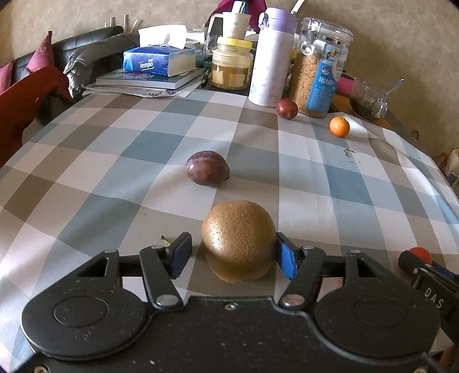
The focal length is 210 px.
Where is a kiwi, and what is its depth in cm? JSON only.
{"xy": [238, 240], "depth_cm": 12.3}
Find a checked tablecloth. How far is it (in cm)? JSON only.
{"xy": [161, 143], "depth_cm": 25.9}
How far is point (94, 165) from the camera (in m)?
0.218
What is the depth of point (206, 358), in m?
0.038
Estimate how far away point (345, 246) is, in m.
0.179
